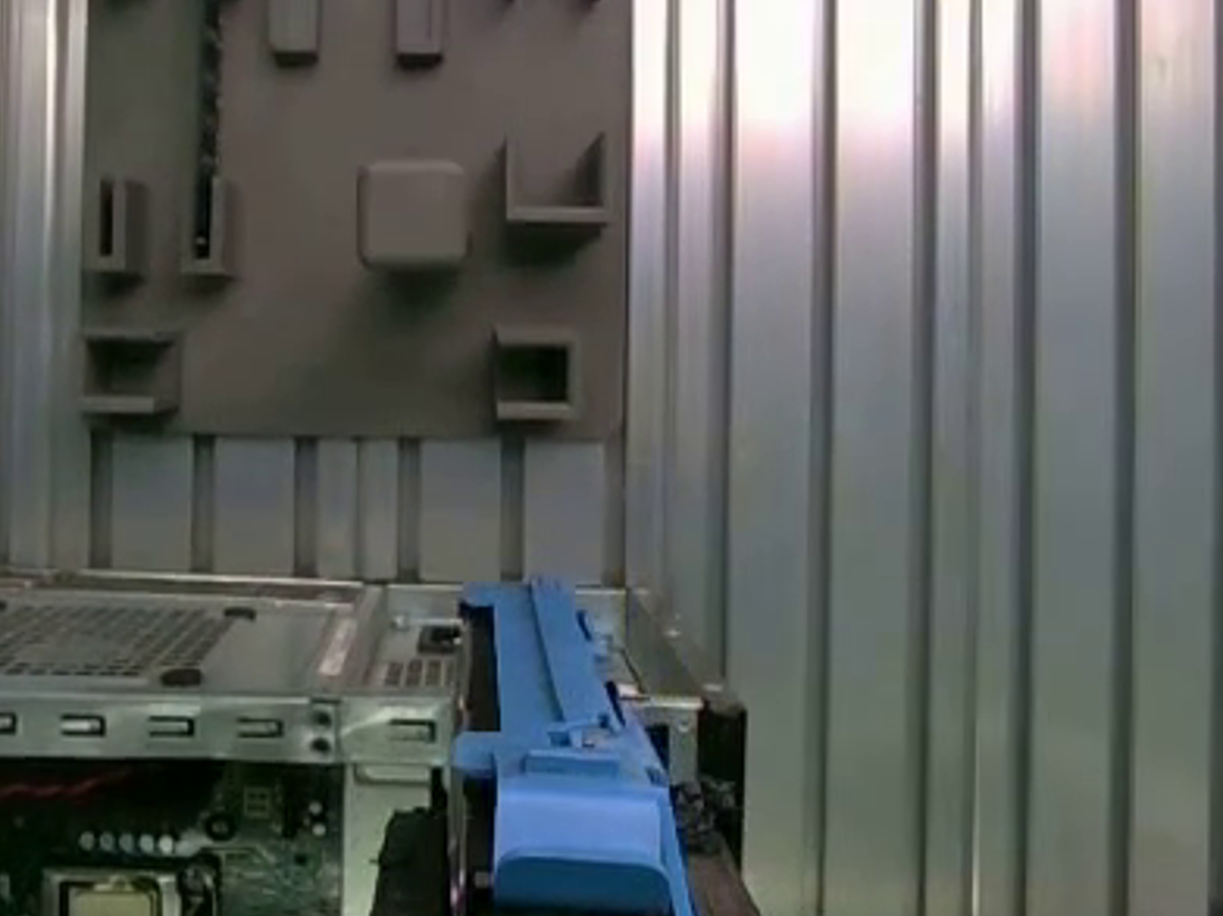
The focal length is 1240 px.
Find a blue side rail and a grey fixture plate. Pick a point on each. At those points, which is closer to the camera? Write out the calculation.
Blue side rail: at (583, 845), depth ≈ 12.0 cm
Grey fixture plate: at (395, 261), depth ≈ 33.3 cm
Compare the depths: 12.0 < 33.3
Closer to the camera: blue side rail
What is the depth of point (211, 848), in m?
0.457
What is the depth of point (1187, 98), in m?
0.481
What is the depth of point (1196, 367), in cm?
47.9
